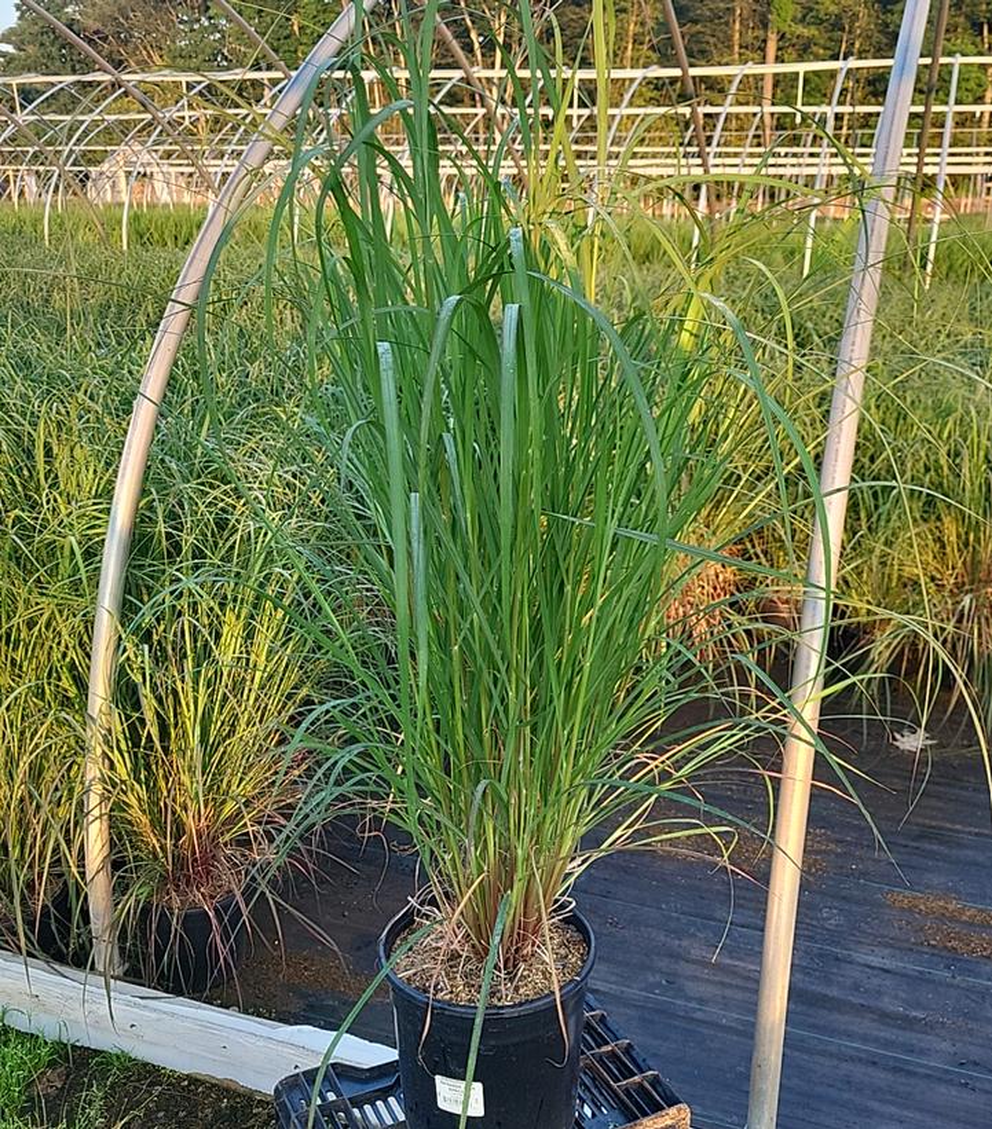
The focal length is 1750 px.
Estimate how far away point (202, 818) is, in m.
4.187
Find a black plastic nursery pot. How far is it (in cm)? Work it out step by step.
Location: (193, 945)
Endpoints: (142, 964), (246, 924)
Size in the image = sqrt((246 - 142)**2 + (964 - 924)**2) = 111 px
True size ~ 27.0 cm
Depth = focal length * true size / size in the image = 1750 * 27.0 / 111 = 425.7 cm
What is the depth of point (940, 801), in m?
4.911
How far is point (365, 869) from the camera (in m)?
4.666
